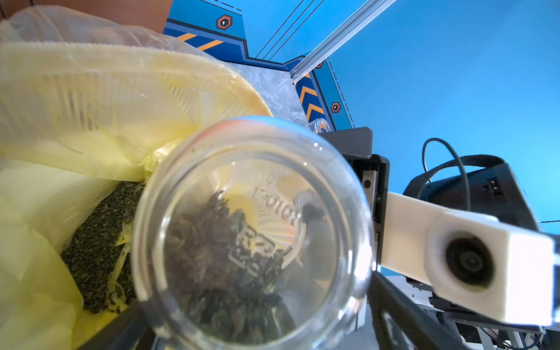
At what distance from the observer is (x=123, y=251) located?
32.6 cm

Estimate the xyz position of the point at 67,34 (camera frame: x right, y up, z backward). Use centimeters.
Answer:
(-12.8, 8.0, -12.0)

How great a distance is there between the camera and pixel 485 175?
0.157m

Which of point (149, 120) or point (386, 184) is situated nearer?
point (386, 184)

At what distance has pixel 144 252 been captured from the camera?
0.241 ft

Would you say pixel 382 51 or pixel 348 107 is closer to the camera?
pixel 382 51

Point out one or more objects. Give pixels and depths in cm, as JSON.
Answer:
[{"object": "yellow bag", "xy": [45, 182], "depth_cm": 19.7}]

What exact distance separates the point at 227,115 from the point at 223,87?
0.037 meters

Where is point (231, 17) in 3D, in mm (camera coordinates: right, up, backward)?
(-107, 366, -497)

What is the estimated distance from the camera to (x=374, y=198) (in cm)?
15.2

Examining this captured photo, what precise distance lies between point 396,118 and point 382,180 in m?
0.686

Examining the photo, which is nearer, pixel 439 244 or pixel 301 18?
pixel 439 244

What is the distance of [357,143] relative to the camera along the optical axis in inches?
5.39

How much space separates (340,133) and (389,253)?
92 millimetres

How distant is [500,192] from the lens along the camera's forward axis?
0.478 feet

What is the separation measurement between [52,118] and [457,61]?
0.870m

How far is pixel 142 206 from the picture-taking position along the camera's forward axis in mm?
75

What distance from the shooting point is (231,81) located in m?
0.216
